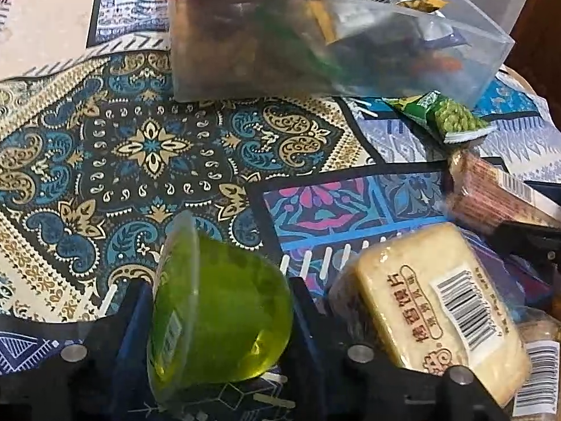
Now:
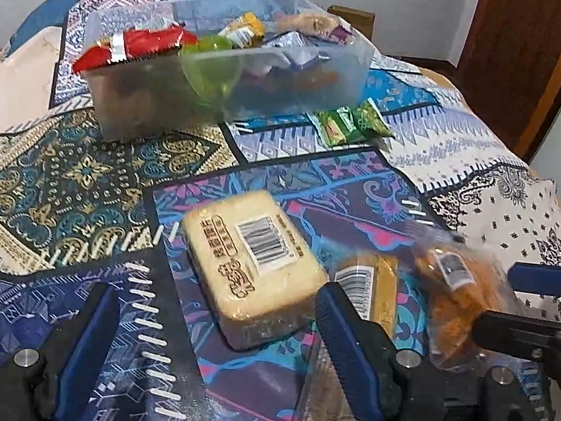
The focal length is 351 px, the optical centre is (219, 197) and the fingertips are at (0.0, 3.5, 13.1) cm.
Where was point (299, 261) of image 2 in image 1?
[507, 342]
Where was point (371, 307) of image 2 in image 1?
[558, 397]
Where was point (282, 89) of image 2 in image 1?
[399, 66]
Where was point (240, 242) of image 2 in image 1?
[444, 314]
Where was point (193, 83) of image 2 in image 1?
[318, 36]
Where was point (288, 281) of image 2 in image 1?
[498, 373]
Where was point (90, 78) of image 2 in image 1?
[178, 8]
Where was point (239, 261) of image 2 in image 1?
[448, 348]
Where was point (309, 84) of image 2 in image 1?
[427, 66]
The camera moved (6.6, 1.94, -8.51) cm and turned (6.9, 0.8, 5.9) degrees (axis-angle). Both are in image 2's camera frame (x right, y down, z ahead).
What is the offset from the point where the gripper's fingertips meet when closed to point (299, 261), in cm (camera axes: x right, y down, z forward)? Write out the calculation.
In image 1: (507, 342)
Lens distortion: too large to triangulate
Estimated depth ~ 16.4 cm
Right of the camera ~ 3.9 cm
Down from the camera ~ 3.1 cm
Offset = (right, down, depth) - fingertips = (3.9, 3.1, 16.4) - (0.0, 3.5, 13.1) = (3.9, -0.4, 3.3) cm
Between the fingers? no
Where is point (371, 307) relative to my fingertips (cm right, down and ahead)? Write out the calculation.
In image 1: (558, 397)
Lens distortion: too large to triangulate
Estimated depth ~ 14.5 cm
Right of the camera ~ 7.0 cm
Down from the camera ~ 5.1 cm
Offset = (right, down, depth) - fingertips = (7.0, 5.1, 14.5) - (0.0, 3.5, 13.1) = (7.0, 1.6, 1.4) cm
Between the fingers? no
